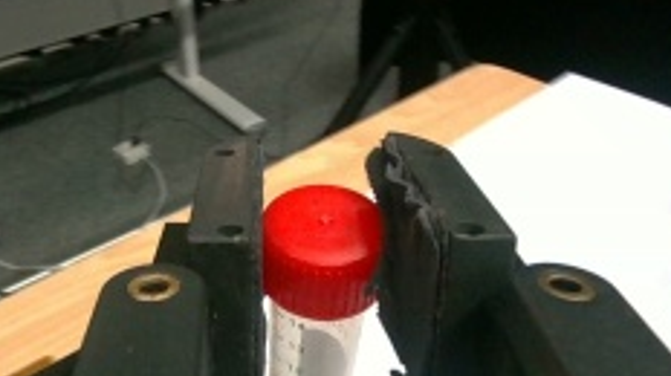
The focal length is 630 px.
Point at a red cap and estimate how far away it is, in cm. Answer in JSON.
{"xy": [319, 218], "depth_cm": 9.5}
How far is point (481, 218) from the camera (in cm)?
7.8
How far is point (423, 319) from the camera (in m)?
0.081
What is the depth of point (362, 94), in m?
1.612
